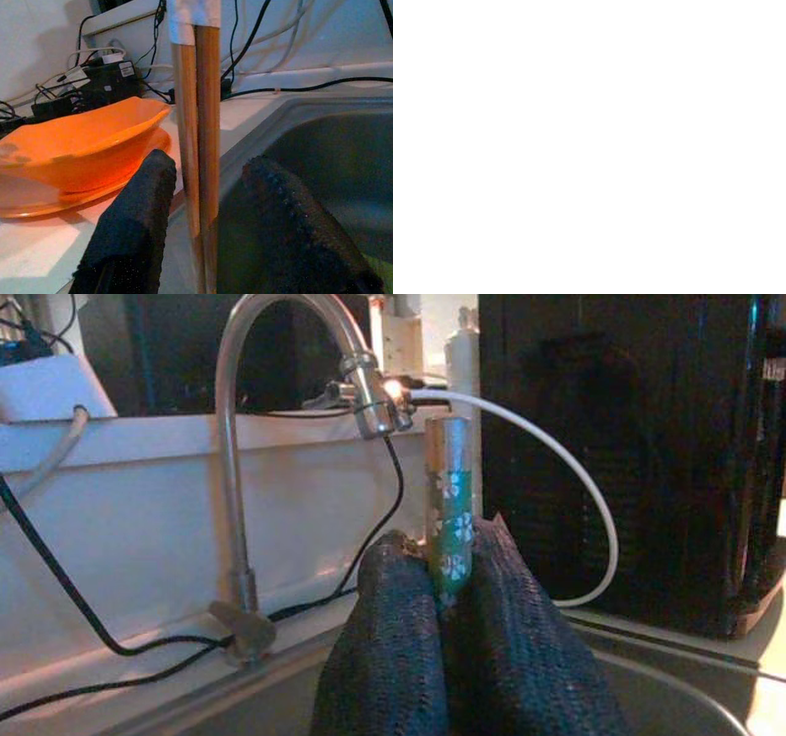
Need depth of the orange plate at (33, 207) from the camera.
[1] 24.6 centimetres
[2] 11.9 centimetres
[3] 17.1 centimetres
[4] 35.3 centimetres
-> 1
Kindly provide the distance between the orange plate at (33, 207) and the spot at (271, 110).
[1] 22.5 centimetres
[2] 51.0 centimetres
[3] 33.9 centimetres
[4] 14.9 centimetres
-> 3
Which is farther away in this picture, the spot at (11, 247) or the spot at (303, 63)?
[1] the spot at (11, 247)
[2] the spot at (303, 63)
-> 2
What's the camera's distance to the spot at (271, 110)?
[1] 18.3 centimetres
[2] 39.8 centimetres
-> 2
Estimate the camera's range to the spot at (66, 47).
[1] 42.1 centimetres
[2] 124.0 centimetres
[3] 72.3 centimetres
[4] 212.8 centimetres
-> 3
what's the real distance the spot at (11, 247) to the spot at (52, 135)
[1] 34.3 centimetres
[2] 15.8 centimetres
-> 2
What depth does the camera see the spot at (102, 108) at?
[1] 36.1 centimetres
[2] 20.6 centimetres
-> 1
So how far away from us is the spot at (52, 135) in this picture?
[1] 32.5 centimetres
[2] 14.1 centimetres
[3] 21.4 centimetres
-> 1
